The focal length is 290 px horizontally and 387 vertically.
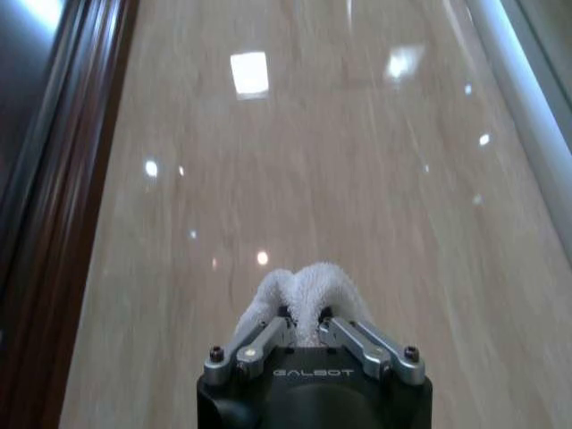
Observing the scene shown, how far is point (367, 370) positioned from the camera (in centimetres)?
14.5

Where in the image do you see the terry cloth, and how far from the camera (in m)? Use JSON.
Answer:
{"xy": [308, 291], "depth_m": 0.209}

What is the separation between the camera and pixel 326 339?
0.191 metres

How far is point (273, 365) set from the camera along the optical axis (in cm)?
15.7

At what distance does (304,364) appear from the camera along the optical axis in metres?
0.156

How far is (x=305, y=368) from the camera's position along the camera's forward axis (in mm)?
153

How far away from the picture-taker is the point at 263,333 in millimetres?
168
